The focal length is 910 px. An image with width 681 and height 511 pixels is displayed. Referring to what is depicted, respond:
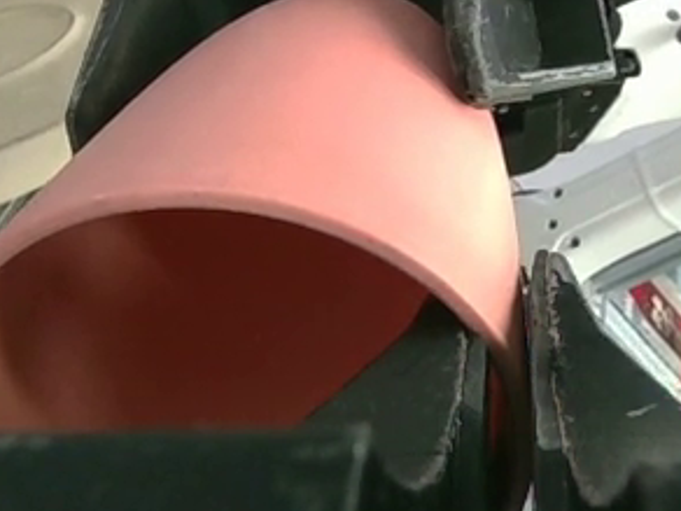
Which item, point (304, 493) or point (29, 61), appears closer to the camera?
point (304, 493)

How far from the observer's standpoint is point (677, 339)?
3.692ft

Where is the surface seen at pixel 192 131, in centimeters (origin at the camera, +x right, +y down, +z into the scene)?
(-1.8, -1.5, 11.5)

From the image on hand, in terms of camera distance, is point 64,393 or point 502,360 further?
point 64,393

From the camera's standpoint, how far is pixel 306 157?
0.11 meters

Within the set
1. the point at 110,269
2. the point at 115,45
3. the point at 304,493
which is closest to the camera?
the point at 304,493

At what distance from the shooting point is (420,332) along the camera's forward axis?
0.11 metres

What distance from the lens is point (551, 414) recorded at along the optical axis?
0.08m

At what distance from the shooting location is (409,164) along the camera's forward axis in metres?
0.12

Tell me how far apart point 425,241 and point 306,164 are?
0.02 meters

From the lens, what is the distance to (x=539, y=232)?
1.924 feet

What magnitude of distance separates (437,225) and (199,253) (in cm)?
6.9

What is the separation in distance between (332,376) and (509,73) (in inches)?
2.44

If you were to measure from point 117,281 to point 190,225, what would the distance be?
0.02m

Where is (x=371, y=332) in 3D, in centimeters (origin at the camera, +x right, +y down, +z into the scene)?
(0.6, 1.4, 16.7)

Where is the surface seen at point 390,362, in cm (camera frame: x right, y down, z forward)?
(0.6, 1.1, 9.9)

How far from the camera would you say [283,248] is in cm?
17.7

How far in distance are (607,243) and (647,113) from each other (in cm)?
19.5

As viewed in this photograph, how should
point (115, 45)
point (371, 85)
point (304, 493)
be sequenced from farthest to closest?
point (115, 45) > point (371, 85) > point (304, 493)

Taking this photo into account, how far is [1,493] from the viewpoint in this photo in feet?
0.12

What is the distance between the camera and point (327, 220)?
101 mm

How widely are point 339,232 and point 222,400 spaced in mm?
69

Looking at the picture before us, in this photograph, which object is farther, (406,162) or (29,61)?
(29,61)
